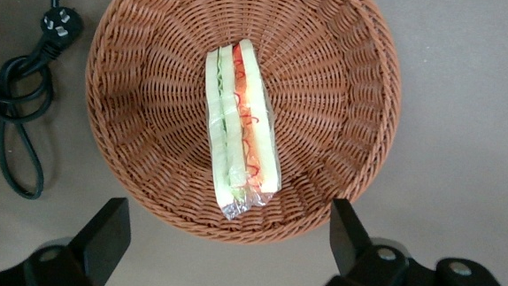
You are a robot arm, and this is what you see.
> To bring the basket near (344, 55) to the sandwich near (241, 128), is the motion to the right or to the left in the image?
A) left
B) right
A
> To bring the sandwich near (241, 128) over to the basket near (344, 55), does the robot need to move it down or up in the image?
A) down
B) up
B
